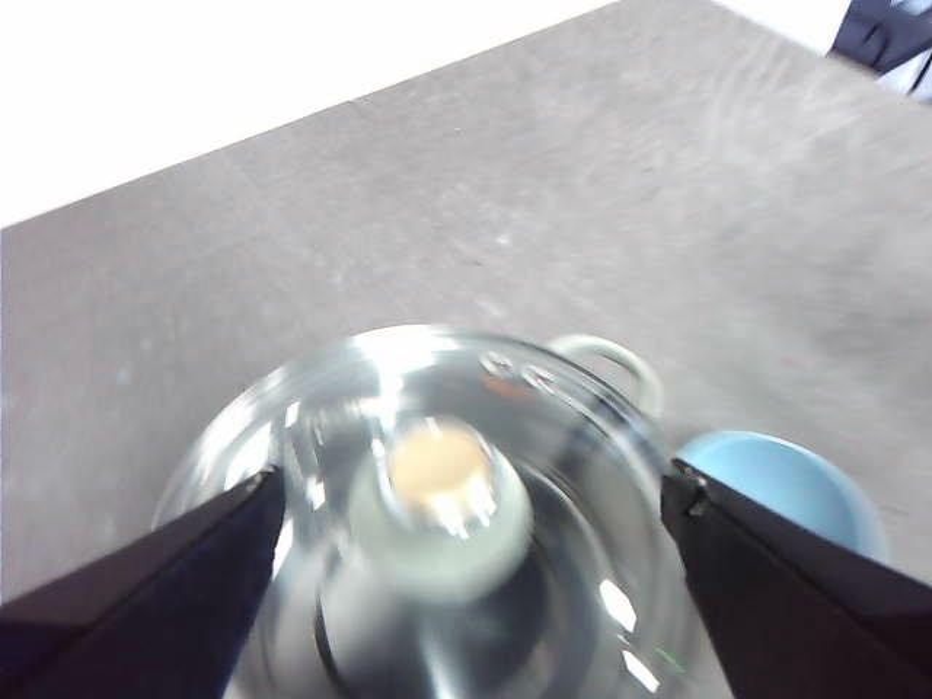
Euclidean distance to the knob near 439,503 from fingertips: 12 cm
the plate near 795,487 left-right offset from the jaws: right 20 cm
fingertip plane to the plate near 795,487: 25 cm
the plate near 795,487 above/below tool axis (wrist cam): down 16 cm
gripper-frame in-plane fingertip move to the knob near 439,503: left 1 cm / down 7 cm
